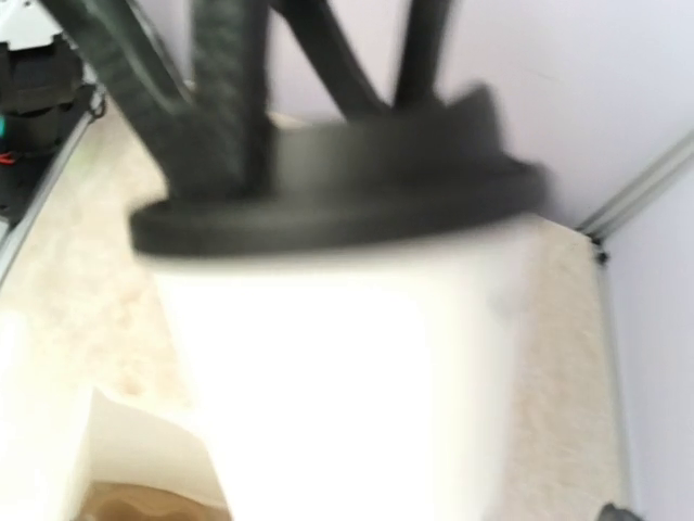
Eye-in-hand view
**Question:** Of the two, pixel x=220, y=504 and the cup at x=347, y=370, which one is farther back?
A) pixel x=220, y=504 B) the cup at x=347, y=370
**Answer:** A

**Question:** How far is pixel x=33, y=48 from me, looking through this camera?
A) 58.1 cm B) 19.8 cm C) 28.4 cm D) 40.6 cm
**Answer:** D

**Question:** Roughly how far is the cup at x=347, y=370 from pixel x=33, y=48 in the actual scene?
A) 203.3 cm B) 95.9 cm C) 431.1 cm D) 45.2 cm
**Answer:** D

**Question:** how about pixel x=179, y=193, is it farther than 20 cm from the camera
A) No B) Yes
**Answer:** A

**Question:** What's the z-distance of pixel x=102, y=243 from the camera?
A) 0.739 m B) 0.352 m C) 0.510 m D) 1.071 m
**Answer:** C

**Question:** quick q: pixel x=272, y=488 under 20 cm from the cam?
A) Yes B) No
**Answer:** A

